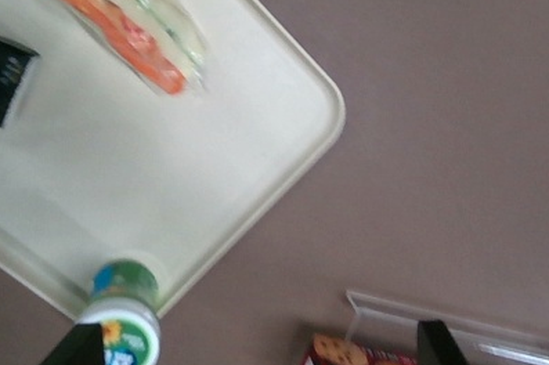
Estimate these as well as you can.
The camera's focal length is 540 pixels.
(1) Distance the end effector must still advance to draw level with the small green-lidded cup at x=119, y=318?
Solution: 16.8 cm
(2) how much left or right till im lined up with the small green-lidded cup at x=119, y=318
Solution: 10.4 cm left
